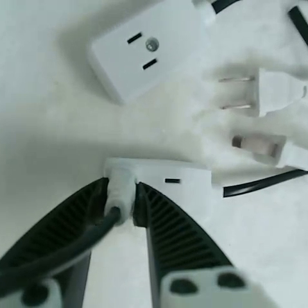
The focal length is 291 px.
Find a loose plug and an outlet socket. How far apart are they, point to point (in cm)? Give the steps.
Loose plug: pixel (283, 90), depth: about 12.9 cm
Outlet socket: pixel (145, 47), depth: about 12.0 cm
Gap across the image: about 6.4 cm
Depth gap = 12.9 - 12.0 = 0.9 cm
Straight-line distance = sqrt(gap across the image^2 + depth gap^2) = sqrt(6.4^2 + 0.9^2) = 6.5 cm
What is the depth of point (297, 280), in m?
0.15
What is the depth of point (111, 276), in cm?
14.7
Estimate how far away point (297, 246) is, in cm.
15.1
